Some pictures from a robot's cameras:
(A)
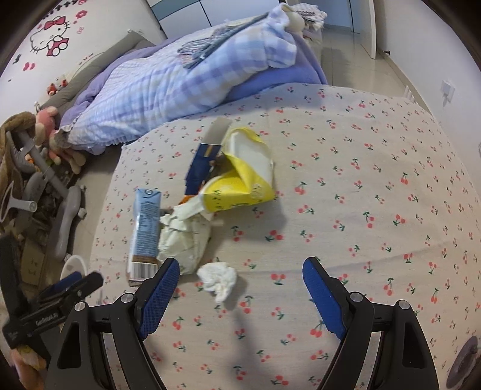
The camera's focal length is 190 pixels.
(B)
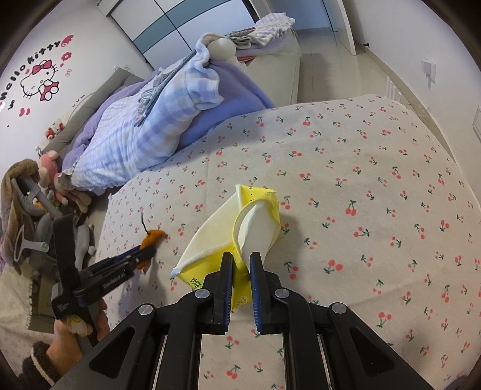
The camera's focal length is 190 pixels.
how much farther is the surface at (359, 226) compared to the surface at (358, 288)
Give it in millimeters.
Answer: 28 millimetres
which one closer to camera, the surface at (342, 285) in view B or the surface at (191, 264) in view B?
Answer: The surface at (191, 264) in view B
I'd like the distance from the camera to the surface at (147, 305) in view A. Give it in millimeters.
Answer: 68 millimetres
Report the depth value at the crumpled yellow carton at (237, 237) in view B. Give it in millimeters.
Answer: 129 millimetres
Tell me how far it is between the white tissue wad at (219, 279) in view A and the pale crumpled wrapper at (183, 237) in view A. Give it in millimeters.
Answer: 55 millimetres
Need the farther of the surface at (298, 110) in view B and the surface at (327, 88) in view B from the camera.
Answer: The surface at (327, 88) in view B
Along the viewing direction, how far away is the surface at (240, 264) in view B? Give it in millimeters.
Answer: 115 millimetres
